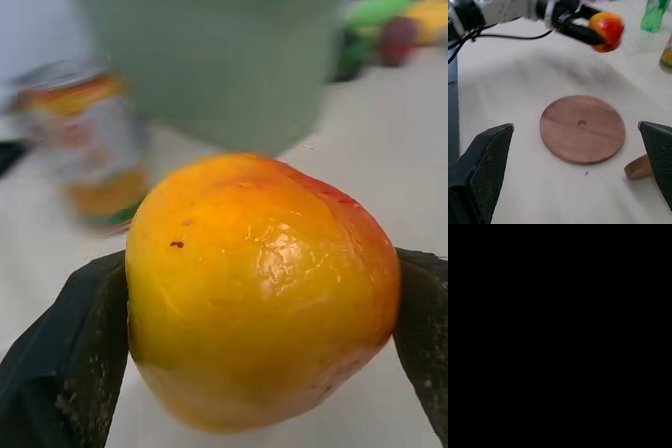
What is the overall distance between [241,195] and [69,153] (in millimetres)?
201

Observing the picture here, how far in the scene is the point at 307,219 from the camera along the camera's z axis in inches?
2.87

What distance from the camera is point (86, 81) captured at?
0.23 meters

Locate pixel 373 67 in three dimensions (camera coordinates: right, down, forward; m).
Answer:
(0.189, -0.198, 0.460)

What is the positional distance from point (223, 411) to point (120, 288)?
0.114ft

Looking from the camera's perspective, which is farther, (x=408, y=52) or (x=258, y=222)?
(x=408, y=52)

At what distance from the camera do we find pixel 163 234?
0.07 metres

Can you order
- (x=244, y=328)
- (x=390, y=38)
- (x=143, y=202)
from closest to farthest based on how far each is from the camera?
(x=244, y=328) < (x=143, y=202) < (x=390, y=38)

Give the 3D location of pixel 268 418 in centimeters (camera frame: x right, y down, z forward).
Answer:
(1.0, 4.3, 8.1)

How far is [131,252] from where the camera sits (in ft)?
0.27

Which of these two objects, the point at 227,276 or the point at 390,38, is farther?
the point at 390,38

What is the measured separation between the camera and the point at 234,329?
0.222 feet

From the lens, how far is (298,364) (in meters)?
0.07

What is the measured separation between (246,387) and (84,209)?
9.41 inches

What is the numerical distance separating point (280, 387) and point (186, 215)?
0.04m

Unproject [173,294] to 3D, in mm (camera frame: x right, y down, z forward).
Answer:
(-10, 14, 71)

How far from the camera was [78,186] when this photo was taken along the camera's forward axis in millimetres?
264

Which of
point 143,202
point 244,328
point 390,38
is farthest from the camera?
point 390,38

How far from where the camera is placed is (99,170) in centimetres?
26.1

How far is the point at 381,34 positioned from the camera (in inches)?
17.17

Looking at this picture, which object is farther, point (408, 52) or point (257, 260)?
point (408, 52)

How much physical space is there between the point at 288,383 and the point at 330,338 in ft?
0.04

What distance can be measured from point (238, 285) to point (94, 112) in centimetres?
20.7
